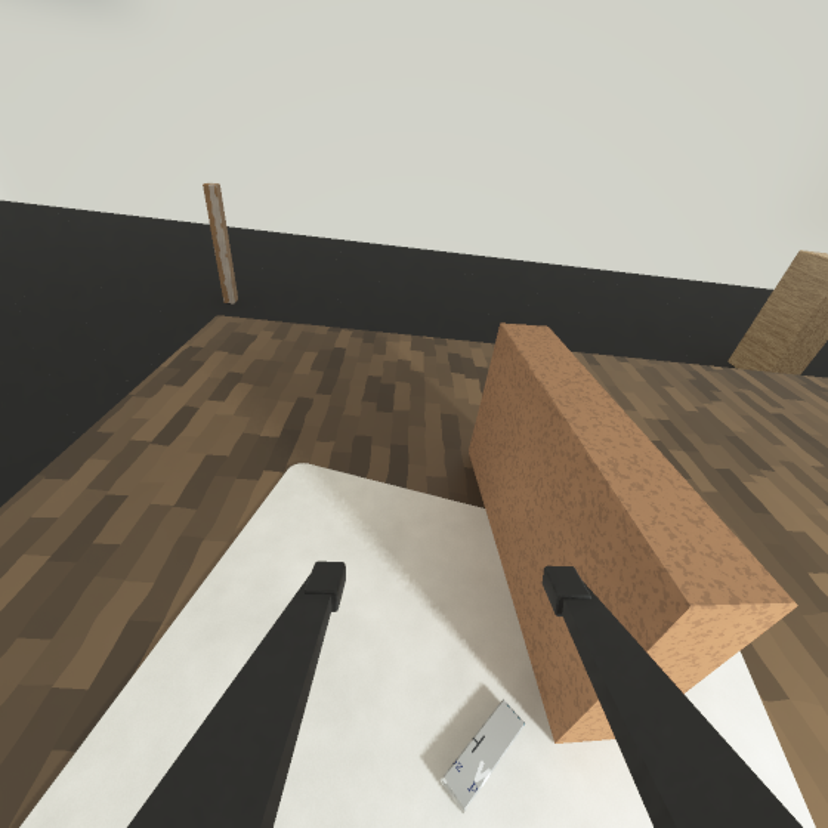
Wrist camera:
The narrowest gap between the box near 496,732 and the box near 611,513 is 0.016 metres.
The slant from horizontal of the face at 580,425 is 1°.
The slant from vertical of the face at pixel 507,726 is 90°.
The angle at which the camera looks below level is 35°.
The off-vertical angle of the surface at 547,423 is 0°.
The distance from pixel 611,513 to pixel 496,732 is 0.144 metres.
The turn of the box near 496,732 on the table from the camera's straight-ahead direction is 43°.
